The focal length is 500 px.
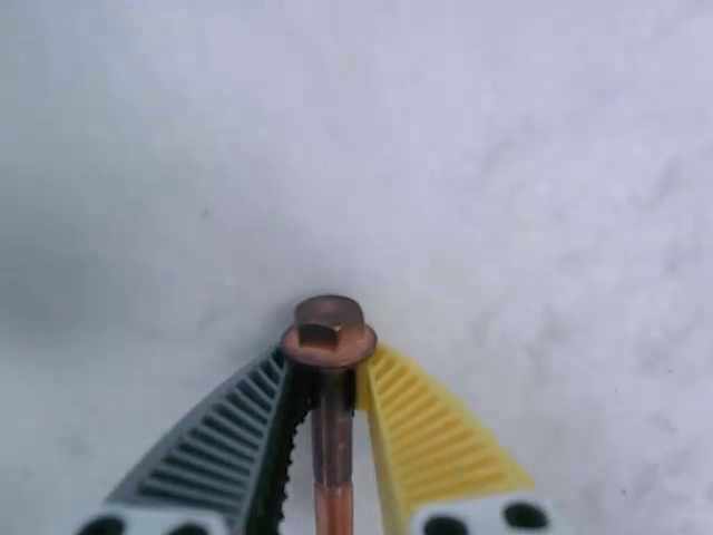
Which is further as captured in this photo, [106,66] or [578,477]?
[578,477]

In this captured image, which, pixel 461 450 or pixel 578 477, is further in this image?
pixel 578 477

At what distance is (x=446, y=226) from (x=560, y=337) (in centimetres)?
4.3

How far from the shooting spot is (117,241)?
4.70 inches

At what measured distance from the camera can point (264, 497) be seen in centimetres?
8.3

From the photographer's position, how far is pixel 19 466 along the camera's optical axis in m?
0.149

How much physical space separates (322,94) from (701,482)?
15.2 centimetres

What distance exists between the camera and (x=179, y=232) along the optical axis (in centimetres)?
11.9

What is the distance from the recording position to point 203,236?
0.119 meters

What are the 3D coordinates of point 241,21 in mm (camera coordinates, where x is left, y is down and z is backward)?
(24, -51, -104)

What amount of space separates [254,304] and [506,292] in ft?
0.207

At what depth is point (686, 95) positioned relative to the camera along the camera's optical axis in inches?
4.15

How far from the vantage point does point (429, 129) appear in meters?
0.110

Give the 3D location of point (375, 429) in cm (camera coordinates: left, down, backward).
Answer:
(-0.4, 3.3, -10.3)

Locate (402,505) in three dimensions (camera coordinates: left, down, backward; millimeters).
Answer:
(-7, 38, -82)

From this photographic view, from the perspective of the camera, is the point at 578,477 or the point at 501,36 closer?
the point at 501,36

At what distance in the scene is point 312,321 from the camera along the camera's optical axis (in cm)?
11.2

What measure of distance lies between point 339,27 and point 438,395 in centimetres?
7.9

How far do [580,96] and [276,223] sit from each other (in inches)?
2.85

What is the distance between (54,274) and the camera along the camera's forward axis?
0.123 meters
